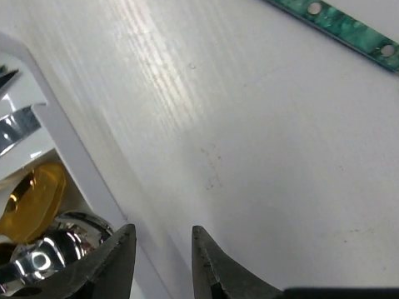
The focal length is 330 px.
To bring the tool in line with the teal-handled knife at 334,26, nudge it right.
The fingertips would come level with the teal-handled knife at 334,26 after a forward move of 100 millimeters.
